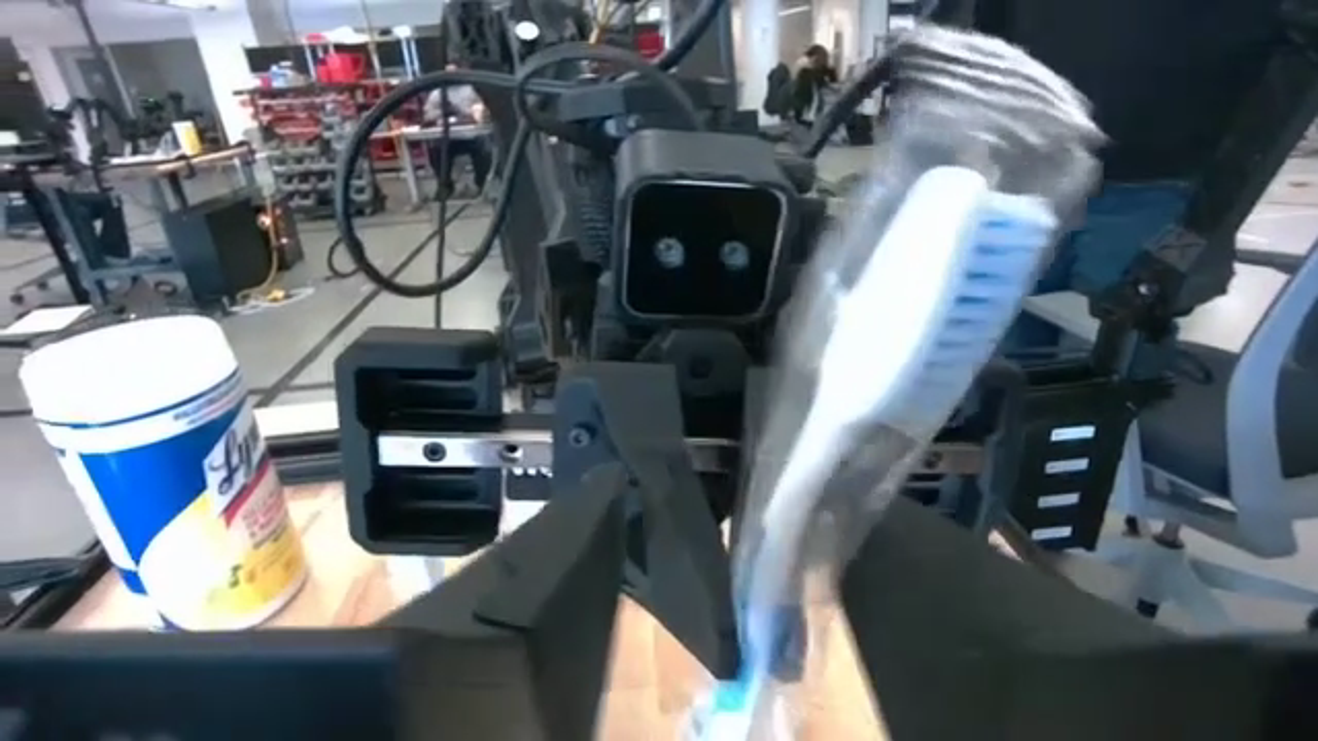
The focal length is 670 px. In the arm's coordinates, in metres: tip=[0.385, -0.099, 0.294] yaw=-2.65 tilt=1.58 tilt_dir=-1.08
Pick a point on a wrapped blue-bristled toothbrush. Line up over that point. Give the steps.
Wrapped blue-bristled toothbrush: at (886, 353)
Where the gripper would land: (725, 637)
Error right in the image ≈ 0.015 m
Error up in the image ≈ -0.025 m, ignoring height (the point only appears above the landing spot because of the viewpoint)
Image right, in the arm's axes = (cos(yaw), sin(yaw)) = (cos(-2.65), sin(-2.65)) = (-0.882, -0.472)
Image up, in the arm's axes = (-sin(yaw), cos(yaw)) = (0.472, -0.882)
Move = error right · image right + error up · image up = 0.015 · (-0.882, -0.472) + (-0.025) · (0.472, -0.882) = (-0.025, 0.015) m
Goal = tip + move = (0.385, -0.099) + (-0.025, 0.015) = (0.360, -0.084) m
Length of the move = √((-0.025)² + 0.015²) = 0.029 m
Lined up before the move (within 0.02 m)? 0.029 ≥ 0.02, so no
